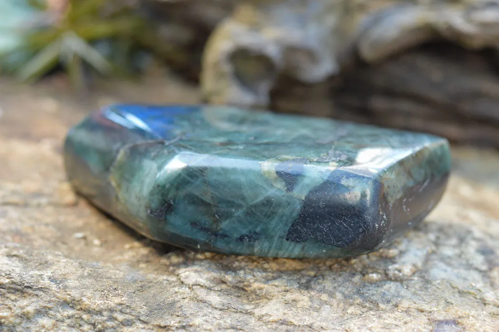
the spot at 177,148 → the blue labradorite free form at 256,180 length	2.0 cm
distance camera to the blue labradorite free form	14.6 cm
the spot at 183,154 z distance from camera	15.1 cm
